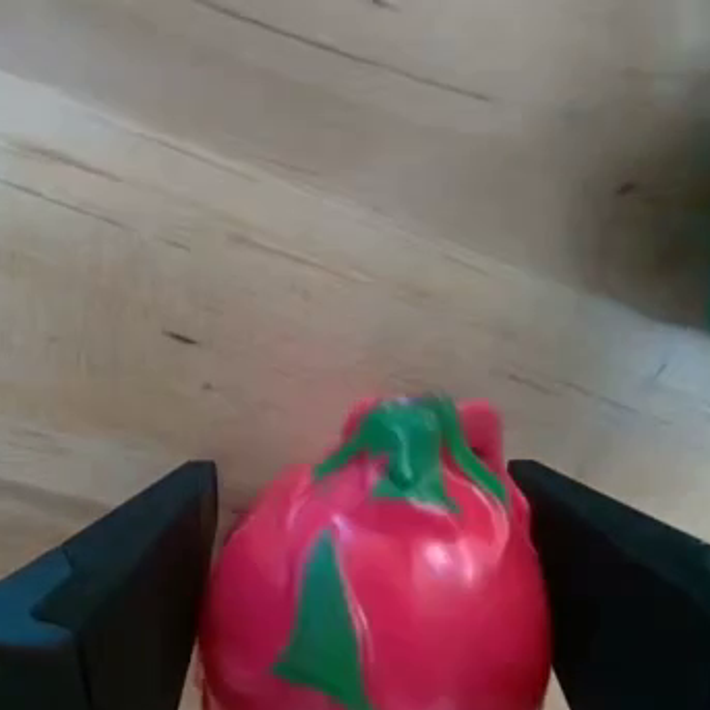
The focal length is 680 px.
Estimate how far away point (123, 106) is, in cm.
8.1
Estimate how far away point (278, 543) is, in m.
0.08
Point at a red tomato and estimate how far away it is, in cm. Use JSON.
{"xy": [375, 642], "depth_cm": 7.3}
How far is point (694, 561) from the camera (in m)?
0.07
